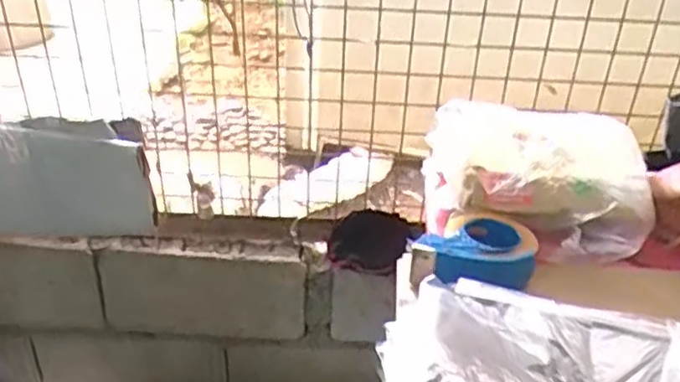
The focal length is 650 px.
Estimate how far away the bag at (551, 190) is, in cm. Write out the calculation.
Edge pixels: (420, 171), (652, 196)
Physical size ≈ 36.2 cm
Size in pixels = √((652 - 420)² + (196 - 171)²) = 233 px
Distance = focal length × physical size / size in pixels = 650 × 36.2 / 233 = 101.0 cm
